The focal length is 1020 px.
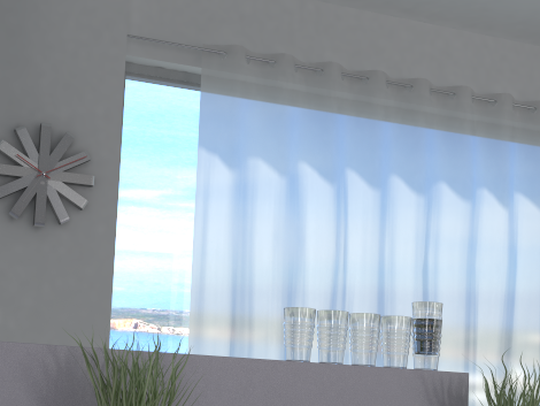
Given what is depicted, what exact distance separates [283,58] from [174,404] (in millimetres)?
3752

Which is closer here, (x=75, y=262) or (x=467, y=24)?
(x=75, y=262)

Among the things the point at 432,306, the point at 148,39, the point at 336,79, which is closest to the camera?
the point at 432,306

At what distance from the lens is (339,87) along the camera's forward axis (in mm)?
5711

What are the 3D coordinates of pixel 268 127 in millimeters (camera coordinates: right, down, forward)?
(-11, -404, 5536)

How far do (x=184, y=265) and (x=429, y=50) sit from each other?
1967mm

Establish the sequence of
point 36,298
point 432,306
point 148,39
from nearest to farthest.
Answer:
point 432,306, point 36,298, point 148,39

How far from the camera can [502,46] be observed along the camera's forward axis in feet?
20.7

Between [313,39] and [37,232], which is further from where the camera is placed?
[313,39]

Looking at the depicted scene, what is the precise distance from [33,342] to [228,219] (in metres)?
1.20

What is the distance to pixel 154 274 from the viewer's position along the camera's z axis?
535 centimetres

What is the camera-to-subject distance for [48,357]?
6.45ft

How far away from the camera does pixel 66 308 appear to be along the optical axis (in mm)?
4860

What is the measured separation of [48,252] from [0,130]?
625 mm

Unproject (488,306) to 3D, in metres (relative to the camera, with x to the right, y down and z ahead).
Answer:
(1.26, 0.60, 5.88)

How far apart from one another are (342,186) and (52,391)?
3819 millimetres

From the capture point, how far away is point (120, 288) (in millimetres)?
5264

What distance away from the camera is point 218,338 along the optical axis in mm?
5201

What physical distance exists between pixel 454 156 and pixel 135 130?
1.85 meters

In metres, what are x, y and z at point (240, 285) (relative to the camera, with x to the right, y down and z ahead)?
(-0.15, 0.43, 5.30)

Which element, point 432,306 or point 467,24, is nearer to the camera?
point 432,306

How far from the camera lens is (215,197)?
17.6ft

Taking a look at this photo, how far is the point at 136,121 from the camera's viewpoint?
5460mm
